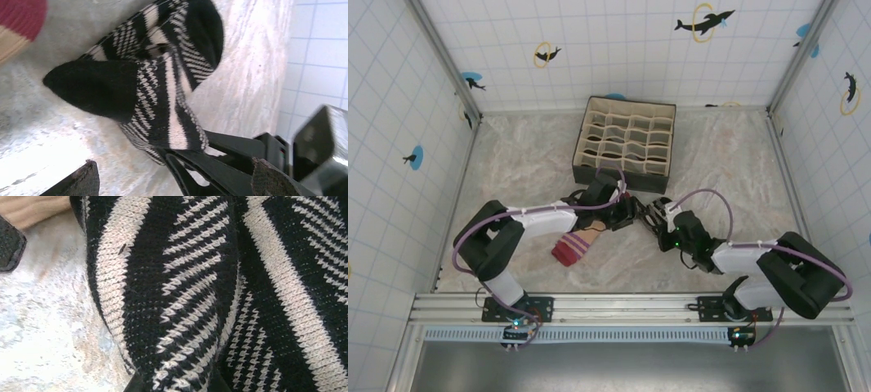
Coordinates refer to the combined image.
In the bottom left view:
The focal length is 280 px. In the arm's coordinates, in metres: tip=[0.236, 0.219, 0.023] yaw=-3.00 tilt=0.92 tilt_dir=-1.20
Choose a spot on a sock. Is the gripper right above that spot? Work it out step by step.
Sock: at (168, 290)
Spot straight below the gripper: (176, 369)
Gap right in the image: about 0.007 m (measured in the arm's xy plane; from this camera angle, the point appears left of the landing spot)
Gap up in the image: about 0.017 m
Image right, in the arm's axes = (cos(yaw), sin(yaw)) = (cos(-3.00), sin(-3.00)) = (-0.990, -0.141)
Image up, in the arm's axes = (-sin(yaw), cos(yaw)) = (0.141, -0.990)
Move = gap right * image right + gap up * image up = 0.007 * (-0.990, -0.141) + 0.017 * (0.141, -0.990) = (-0.005, -0.018) m
Goal = tip + move = (0.236, 0.219) + (-0.005, -0.018) = (0.231, 0.201) m
Distance to move = sqrt((-0.005)^2 + (-0.018)^2) = 0.019 m
Lined up (within 0.02 m)? 0.019 < 0.02, so yes
